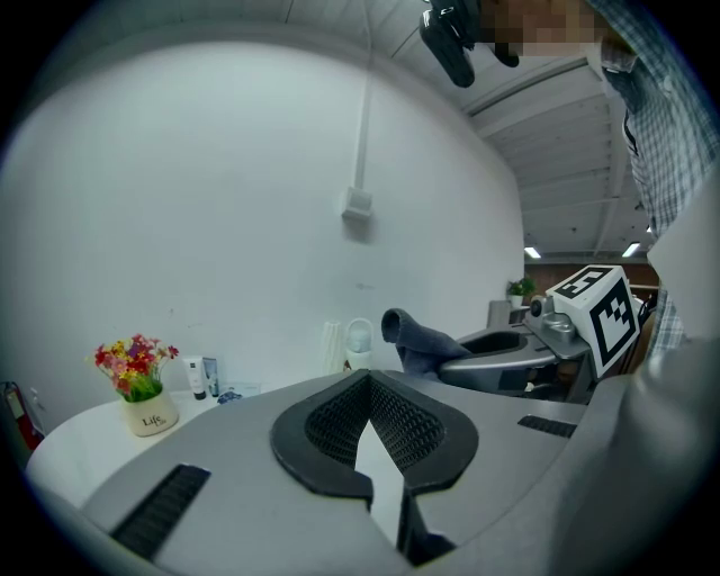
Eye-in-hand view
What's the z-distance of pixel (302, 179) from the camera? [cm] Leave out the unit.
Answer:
45.7
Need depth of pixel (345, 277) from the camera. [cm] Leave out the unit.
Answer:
53.9
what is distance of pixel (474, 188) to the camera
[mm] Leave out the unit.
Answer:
880
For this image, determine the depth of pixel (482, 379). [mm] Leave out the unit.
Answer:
112
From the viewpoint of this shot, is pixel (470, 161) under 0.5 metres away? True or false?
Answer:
False
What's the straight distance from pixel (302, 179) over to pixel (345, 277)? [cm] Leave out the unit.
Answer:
34.1
